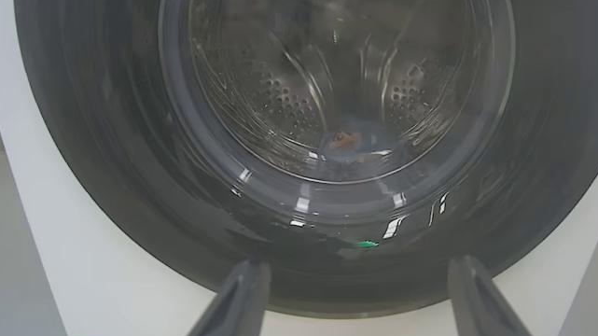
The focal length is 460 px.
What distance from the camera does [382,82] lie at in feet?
1.346

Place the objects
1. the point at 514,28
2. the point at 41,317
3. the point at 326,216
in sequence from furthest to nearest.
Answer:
the point at 41,317, the point at 326,216, the point at 514,28

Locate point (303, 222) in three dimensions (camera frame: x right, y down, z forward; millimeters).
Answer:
(6, 54, 436)

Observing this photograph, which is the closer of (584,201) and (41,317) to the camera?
(584,201)

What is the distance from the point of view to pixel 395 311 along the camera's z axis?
1.430ft

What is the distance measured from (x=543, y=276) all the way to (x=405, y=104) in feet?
0.803

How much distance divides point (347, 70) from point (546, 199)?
211mm

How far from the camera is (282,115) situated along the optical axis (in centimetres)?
43.7

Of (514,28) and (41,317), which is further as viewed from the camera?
(41,317)

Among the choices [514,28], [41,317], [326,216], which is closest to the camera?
[514,28]

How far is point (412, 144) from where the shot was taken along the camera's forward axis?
0.427m

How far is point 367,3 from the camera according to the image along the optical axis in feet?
1.243

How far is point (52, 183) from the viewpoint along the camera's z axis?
0.441 meters

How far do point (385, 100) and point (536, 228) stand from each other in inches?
7.11

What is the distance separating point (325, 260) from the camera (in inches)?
16.81

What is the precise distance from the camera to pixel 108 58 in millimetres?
380

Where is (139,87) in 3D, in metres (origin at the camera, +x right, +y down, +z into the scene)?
(-0.127, -0.064, 0.393)

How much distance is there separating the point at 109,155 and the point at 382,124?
23.7cm

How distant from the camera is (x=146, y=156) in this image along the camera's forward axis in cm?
40.3

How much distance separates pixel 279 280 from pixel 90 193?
17.9cm

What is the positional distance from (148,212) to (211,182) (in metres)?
0.058

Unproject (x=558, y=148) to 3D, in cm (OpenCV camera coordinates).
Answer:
(21.7, -1.6, 35.3)
